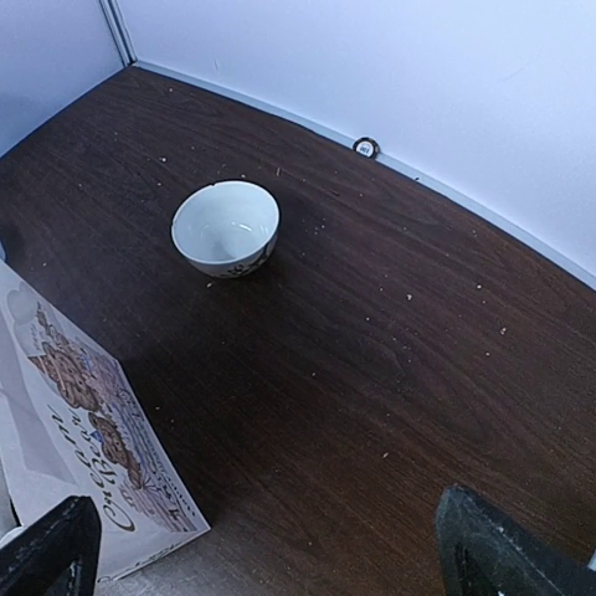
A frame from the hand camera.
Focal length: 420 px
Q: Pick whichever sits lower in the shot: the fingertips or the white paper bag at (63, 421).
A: The fingertips.
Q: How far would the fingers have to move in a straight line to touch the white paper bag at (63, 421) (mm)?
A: Approximately 171 millimeters.
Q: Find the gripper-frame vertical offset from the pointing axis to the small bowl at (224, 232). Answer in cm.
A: Down by 4.4 centimeters.
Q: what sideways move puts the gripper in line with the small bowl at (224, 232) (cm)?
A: Left by 4.8 centimeters.
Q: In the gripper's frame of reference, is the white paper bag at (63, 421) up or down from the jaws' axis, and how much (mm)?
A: Down by 67 millimeters.
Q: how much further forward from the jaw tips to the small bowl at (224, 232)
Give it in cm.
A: Approximately 42.1 centimeters.
